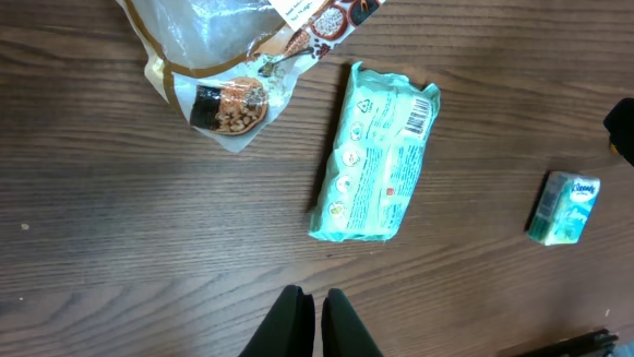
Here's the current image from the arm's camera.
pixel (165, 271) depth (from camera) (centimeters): 24.9
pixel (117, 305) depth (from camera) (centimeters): 24.5
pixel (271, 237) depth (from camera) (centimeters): 27.1
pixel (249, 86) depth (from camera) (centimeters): 18.6
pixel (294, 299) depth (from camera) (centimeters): 8.3
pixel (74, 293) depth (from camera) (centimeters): 23.0
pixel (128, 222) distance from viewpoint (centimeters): 22.6
